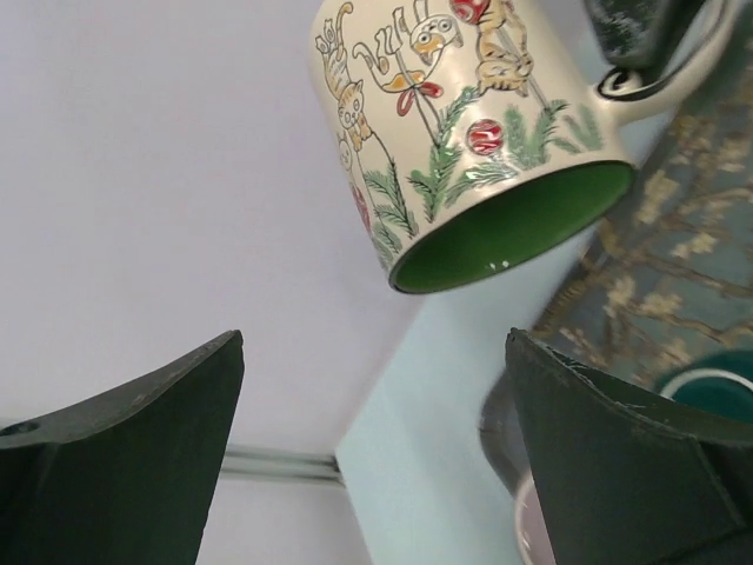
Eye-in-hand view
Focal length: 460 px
Is the handle at (631,100) situated to the left of the gripper?
[A] No
[B] Yes

[A]

Given that the cream printed ceramic mug at (482,152) won't move, must the handle at (631,100) go left or right to reach it?
[A] left
[B] right

[A]

Would the gripper fingertips undershoot the cream printed ceramic mug at (482,152) given a forward move of 2.7 cm?
[A] No
[B] Yes

[B]

